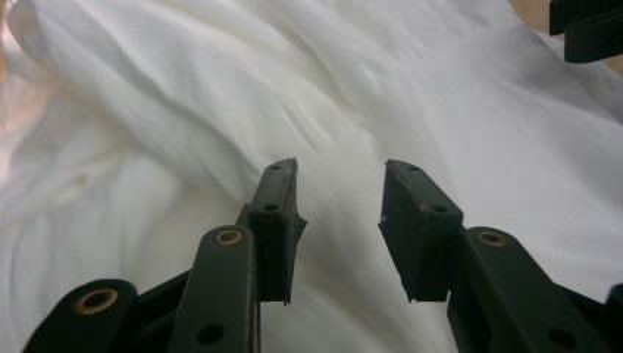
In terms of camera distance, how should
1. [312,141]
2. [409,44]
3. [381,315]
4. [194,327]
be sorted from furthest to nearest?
[409,44] → [312,141] → [381,315] → [194,327]

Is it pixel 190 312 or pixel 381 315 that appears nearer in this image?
pixel 190 312

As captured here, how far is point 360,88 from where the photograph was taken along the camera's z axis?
0.763 ft

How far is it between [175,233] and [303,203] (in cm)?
6.9

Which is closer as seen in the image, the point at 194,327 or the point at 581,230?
the point at 194,327

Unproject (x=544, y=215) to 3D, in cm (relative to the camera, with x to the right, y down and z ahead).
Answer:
(14.5, 2.5, 19.6)

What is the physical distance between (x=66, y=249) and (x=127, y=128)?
0.228 ft

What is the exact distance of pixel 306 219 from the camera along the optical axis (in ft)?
0.582

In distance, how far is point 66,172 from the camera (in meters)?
0.171

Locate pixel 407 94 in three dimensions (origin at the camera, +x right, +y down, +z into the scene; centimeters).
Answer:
(7.2, -6.0, 23.4)

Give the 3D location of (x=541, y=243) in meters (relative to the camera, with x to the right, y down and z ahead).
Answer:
(0.136, 0.040, 0.185)

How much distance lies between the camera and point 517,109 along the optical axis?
0.810 feet

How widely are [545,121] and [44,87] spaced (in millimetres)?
354

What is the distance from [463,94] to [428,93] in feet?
0.105

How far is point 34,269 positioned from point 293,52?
8.06 inches

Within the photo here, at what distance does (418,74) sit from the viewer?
256 millimetres

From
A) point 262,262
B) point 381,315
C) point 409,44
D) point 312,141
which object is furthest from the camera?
point 409,44

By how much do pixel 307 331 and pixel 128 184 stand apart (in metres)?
0.120

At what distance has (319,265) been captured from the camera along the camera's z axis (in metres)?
0.169

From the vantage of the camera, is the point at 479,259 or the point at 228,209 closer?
the point at 479,259

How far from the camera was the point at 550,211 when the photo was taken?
0.648ft

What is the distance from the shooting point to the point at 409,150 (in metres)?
0.212

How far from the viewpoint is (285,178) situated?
9.4 centimetres
